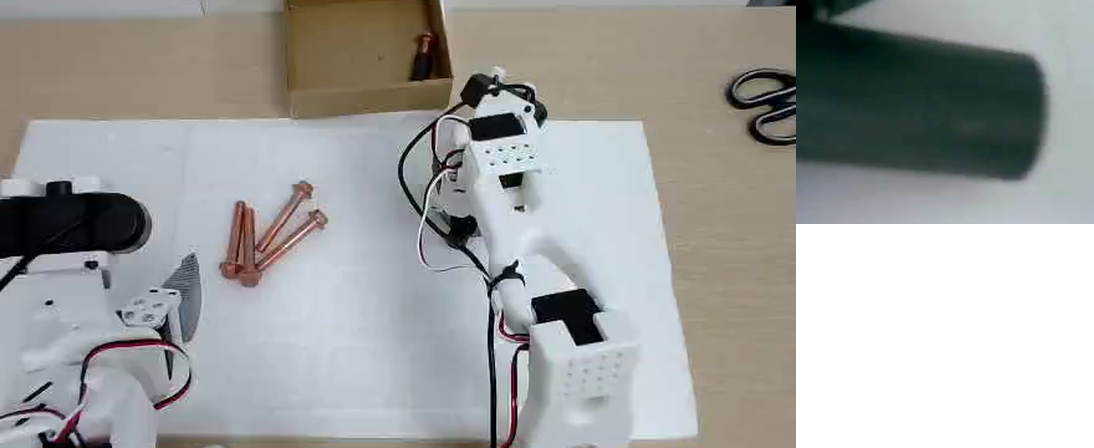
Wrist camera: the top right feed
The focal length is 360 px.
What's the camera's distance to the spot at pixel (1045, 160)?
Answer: Depth: 5.5 inches.
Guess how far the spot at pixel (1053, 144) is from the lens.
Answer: 5.4 inches from the camera.
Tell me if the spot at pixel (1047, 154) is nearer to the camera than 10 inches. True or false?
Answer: True
